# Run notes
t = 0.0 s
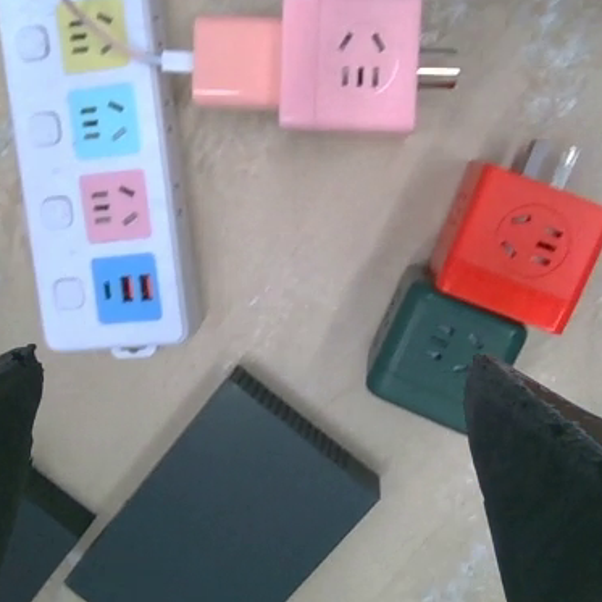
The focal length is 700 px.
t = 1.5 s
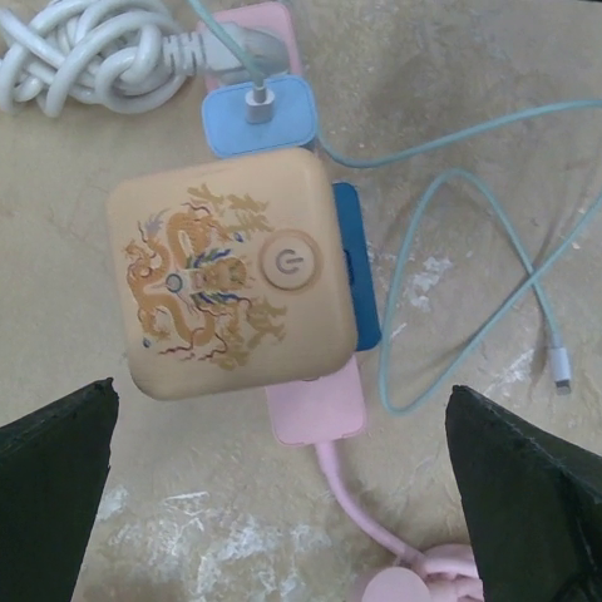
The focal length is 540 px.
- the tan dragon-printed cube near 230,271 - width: 5.5 centimeters
